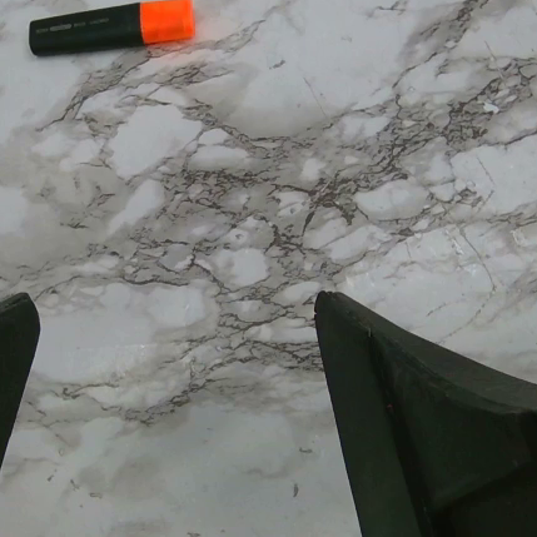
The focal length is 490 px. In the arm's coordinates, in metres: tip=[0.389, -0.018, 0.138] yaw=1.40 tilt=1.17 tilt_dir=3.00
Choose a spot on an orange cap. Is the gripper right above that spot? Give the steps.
Orange cap: pixel (168, 20)
Going straight down, the gripper lands at: (204, 342)
Gap right in the picture ~ -0.017 m
Gap up in the picture ~ 0.192 m
Picture right, in the arm's axes = (cos(yaw), sin(yaw)) = (cos(1.40), sin(1.40)) = (0.170, 0.985)
Picture up, in the arm's axes = (-sin(yaw), cos(yaw)) = (-0.985, 0.170)
Move = gap right * picture right + gap up * picture up = -0.017 * (0.170, 0.985) + 0.192 * (-0.985, 0.170) = (-0.192, 0.016) m
Target = tip + move = (0.389, -0.018) + (-0.192, 0.016) = (0.197, -0.002) m
Distance to move = sqrt((-0.192)**2 + 0.016**2) = 0.193 m
Lined up (within 0.02 m)? 0.193 >= 0.02, so no
